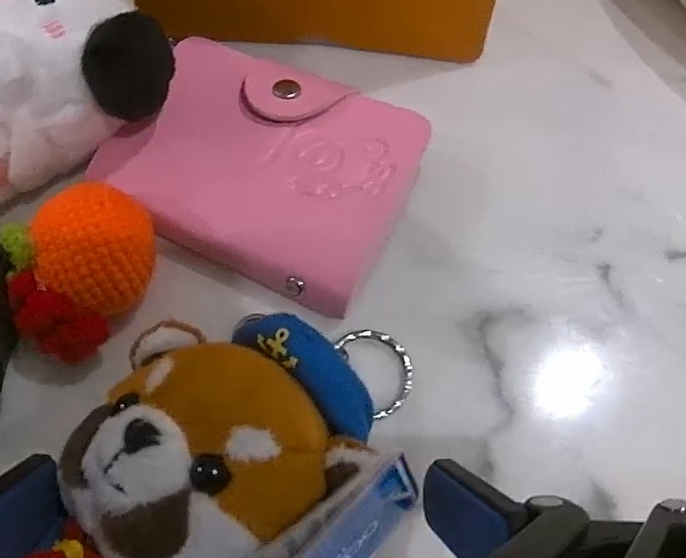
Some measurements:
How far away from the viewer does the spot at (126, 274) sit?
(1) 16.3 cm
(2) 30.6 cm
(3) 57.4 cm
(1) 16.3 cm

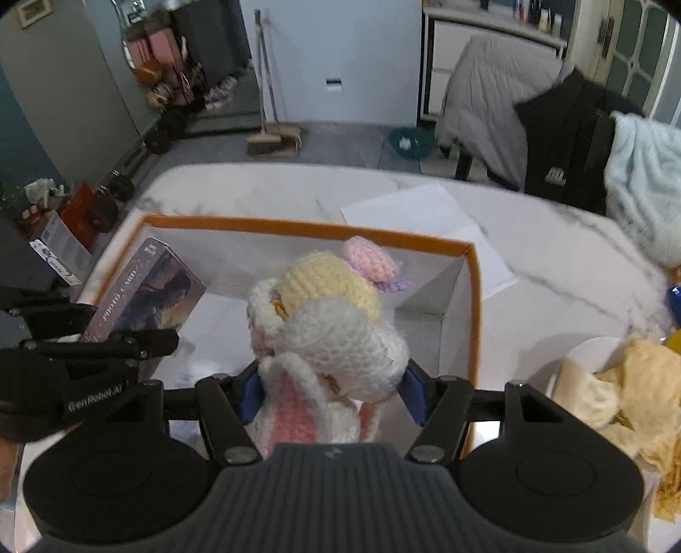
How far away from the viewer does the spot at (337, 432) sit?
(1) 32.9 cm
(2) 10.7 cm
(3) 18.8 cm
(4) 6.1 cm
(2) 10.7 cm

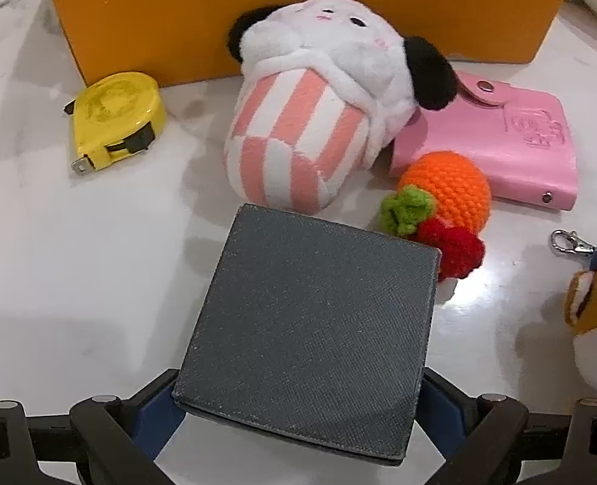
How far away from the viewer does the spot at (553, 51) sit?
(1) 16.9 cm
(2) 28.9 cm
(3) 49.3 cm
(2) 28.9 cm

